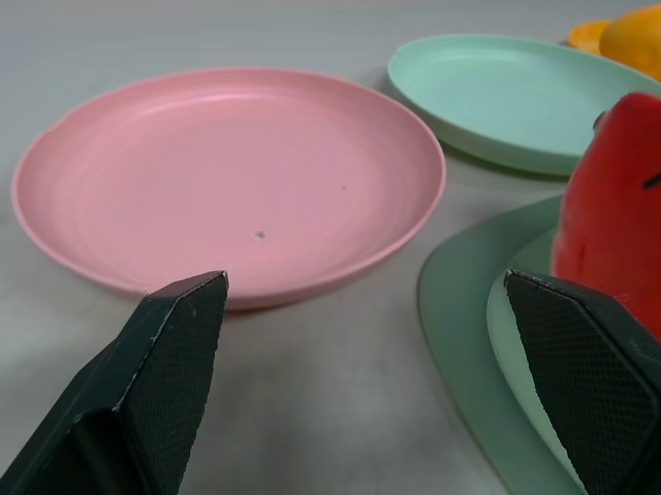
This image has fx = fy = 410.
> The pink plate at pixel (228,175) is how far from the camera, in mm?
221
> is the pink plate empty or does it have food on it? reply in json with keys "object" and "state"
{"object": "pink plate", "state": "empty"}
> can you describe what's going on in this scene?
two dark gripper jaws poke in from the bottom of the view over a pale grey surface. there's a pink plate on the left, a mint green one behind it, and a darker green dish on the right by a soft-looking red object. something yellow-orange peeks in at the top right corner.
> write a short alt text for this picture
a robot gripper's dark jaws reach over a grey table set with colourful dishes and a red plush-looking object.
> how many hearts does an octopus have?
an octopus has three hearts.
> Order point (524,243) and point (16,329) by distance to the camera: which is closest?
point (16,329)
